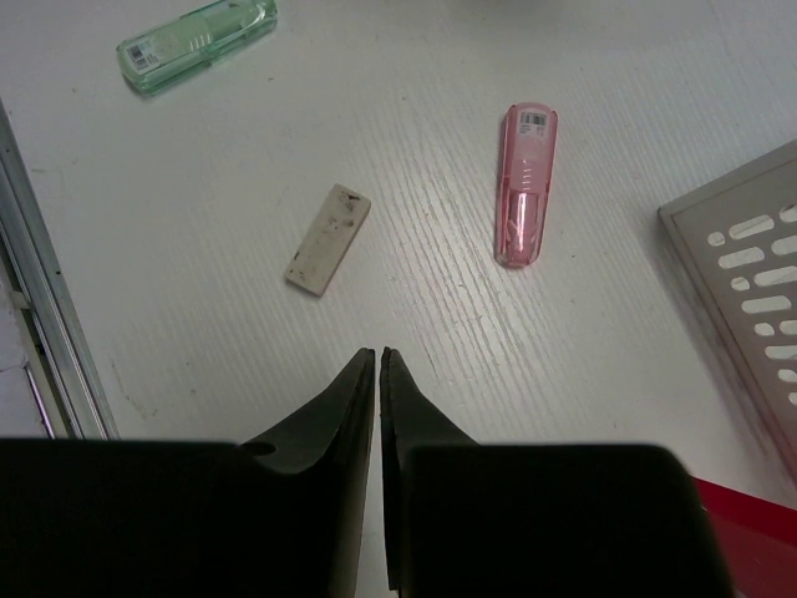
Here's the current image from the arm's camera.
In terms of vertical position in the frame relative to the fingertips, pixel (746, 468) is further down.
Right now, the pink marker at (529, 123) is 165 mm from the gripper tips.
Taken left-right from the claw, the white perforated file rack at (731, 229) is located 159 mm right.
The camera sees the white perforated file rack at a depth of 223 mm.
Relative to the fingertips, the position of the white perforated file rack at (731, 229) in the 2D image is higher.
